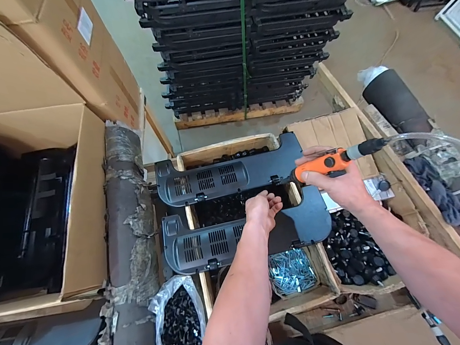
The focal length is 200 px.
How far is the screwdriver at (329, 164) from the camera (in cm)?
42.3
